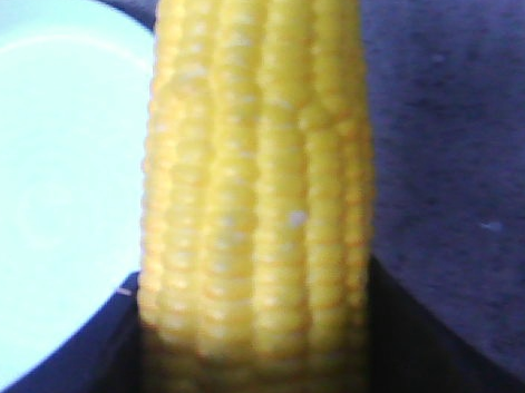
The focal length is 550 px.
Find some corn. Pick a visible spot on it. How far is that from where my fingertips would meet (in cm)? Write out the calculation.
Where the fingertips would meet: pixel (260, 310), depth ≈ 11.7 cm
Corn: pixel (258, 166), depth ≈ 8.7 cm
Forward = object depth − fingertip depth = 8.7 − 11.7 = -3.0 cm
Right of the fingertips ≈ -0.1 cm
Down from the fingertips ≈ -3.1 cm
Straight-line distance = √(forward² + right² + down²) = √((-3.0)² + (-0.1)² + (-3.1)²) = 4.3 cm
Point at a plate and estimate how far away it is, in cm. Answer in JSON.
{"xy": [20, 95], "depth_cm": 24.3}
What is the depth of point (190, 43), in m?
0.094
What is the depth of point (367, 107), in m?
0.101
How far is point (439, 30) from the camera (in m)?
0.197
